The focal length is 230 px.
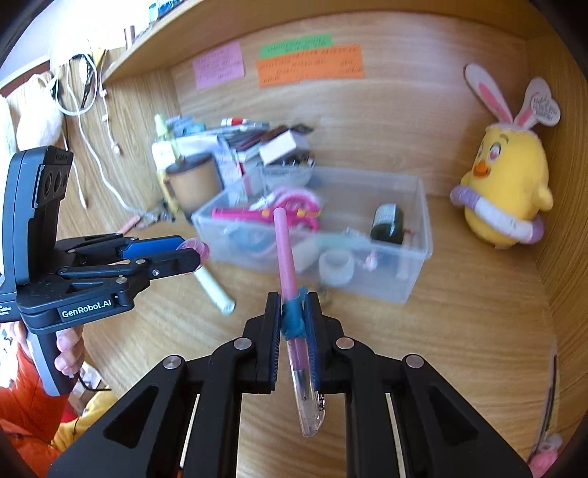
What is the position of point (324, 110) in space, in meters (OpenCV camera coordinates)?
(0.065, -0.248, 0.365)

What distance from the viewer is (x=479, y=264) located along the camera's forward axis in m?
0.219

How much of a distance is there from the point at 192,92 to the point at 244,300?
0.522 m

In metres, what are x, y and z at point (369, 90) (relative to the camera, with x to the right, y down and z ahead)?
(0.137, -0.262, 0.306)

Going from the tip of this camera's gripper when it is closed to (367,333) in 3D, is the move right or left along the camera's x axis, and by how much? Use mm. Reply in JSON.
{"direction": "right", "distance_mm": 71}

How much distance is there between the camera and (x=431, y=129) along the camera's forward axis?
0.296 metres

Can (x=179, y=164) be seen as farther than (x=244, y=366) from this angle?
Yes

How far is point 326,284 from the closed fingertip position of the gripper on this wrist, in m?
0.117

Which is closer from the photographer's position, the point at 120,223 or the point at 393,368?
the point at 393,368

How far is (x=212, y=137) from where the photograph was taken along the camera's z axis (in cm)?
33.5

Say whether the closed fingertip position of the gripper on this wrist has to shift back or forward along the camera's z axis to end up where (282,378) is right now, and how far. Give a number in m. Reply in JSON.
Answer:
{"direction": "forward", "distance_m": 0.041}

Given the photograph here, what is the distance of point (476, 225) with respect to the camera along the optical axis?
23.1 cm

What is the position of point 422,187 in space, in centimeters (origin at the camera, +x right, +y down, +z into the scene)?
(16.4, -7.0, 24.0)

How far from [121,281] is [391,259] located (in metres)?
0.196

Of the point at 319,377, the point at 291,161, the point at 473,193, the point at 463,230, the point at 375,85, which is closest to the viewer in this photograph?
the point at 319,377

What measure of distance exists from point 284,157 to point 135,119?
0.377m

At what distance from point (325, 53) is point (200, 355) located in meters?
0.477

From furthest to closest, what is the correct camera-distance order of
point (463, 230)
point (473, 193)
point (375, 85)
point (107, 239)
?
point (375, 85)
point (463, 230)
point (473, 193)
point (107, 239)

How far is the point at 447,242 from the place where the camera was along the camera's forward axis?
263mm

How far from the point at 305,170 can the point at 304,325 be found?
26.5cm

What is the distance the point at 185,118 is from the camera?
45.7cm

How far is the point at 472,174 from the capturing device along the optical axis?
0.236 meters

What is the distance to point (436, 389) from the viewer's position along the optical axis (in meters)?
0.051

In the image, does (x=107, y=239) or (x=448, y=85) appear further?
(x=448, y=85)

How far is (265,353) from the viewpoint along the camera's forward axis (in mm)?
77

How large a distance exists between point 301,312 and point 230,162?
350 mm

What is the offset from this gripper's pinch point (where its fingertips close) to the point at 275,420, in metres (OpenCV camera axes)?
(-0.012, 0.102, 0.011)
